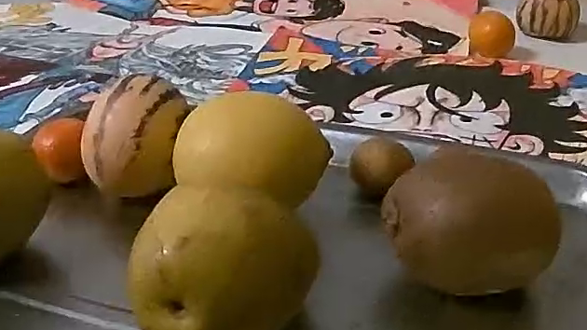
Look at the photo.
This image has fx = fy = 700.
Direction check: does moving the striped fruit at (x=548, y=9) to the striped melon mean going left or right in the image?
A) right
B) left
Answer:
B
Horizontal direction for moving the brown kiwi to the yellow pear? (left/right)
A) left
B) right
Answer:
A
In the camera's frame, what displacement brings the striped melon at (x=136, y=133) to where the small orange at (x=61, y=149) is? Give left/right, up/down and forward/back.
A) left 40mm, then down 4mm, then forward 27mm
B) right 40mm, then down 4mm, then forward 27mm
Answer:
A
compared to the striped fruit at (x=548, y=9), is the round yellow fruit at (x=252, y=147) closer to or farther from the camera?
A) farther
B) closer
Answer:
B
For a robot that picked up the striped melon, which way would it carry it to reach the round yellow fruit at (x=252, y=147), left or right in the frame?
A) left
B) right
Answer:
B
